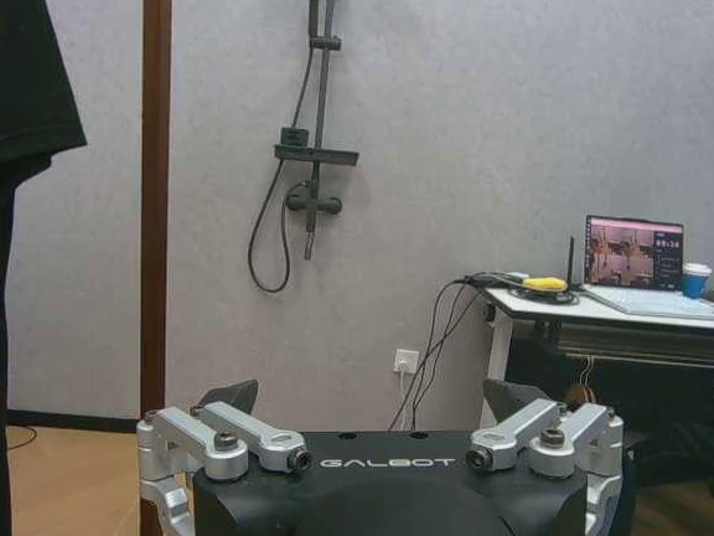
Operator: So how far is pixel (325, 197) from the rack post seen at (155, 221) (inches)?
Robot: approximately 33.9 inches
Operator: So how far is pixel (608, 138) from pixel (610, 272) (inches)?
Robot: approximately 19.5 inches
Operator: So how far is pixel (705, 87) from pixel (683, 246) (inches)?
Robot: approximately 22.6 inches
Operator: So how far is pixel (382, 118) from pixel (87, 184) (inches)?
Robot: approximately 42.2 inches
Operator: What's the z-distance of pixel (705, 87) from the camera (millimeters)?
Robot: approximately 1720 millimeters
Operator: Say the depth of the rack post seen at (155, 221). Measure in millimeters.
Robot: approximately 951 millimeters
